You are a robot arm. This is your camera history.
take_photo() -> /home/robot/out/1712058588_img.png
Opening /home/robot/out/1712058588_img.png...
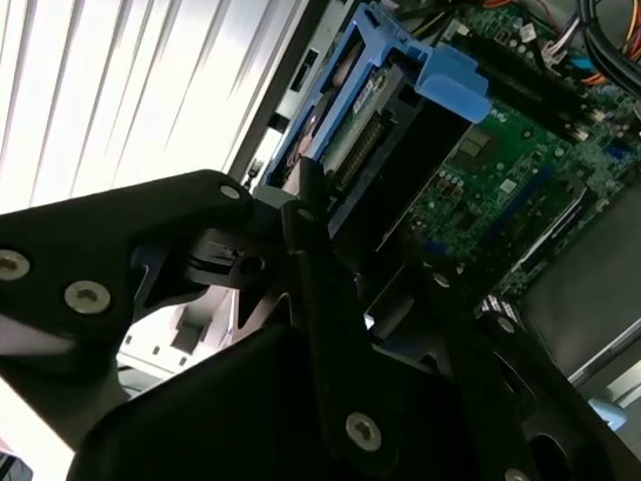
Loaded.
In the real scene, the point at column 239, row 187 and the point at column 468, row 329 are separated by 62 mm, point to point.
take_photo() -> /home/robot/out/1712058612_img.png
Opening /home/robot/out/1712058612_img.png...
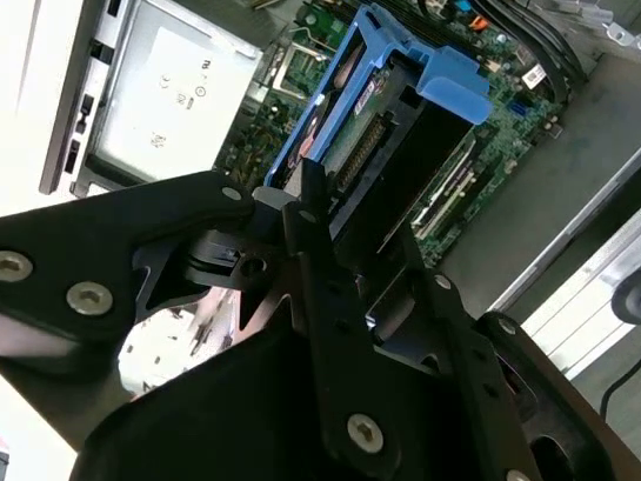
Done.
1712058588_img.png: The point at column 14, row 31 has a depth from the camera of 427 mm.
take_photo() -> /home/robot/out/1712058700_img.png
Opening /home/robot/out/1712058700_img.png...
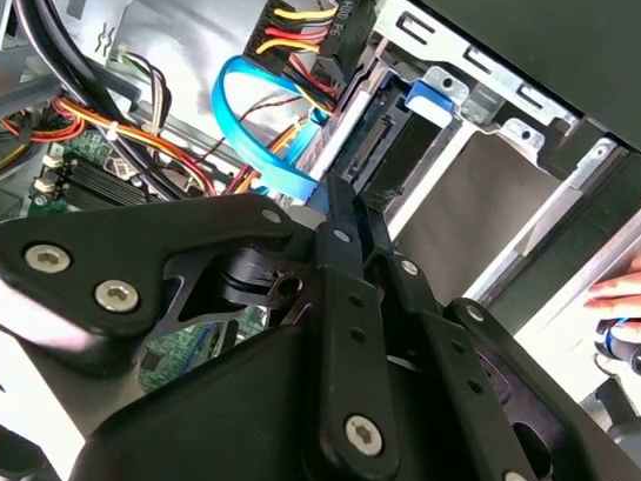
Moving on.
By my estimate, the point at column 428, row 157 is 180 mm from the camera.
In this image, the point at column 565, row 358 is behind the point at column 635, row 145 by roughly 273 mm.
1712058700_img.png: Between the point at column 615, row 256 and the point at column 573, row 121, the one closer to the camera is the point at column 573, row 121.
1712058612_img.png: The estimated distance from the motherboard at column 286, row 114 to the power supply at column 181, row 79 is 161 mm.
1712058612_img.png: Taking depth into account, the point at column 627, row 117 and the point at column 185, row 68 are 313 mm apart.
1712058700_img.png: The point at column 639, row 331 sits 361 mm from the camera.
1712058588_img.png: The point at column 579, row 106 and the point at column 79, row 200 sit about 457 mm from each other.
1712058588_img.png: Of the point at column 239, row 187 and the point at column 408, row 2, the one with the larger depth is the point at column 408, row 2.
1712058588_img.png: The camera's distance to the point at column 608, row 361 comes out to 385 mm.
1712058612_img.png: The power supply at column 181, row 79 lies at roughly 288 mm from the camera.
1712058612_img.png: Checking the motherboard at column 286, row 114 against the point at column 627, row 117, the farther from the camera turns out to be the motherboard at column 286, row 114.
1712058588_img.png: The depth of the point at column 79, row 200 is 85 mm.
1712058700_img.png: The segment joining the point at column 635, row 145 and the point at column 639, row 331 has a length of 269 mm.
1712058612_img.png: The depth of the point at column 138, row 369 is 651 mm.
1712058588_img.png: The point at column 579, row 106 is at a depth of 427 mm.
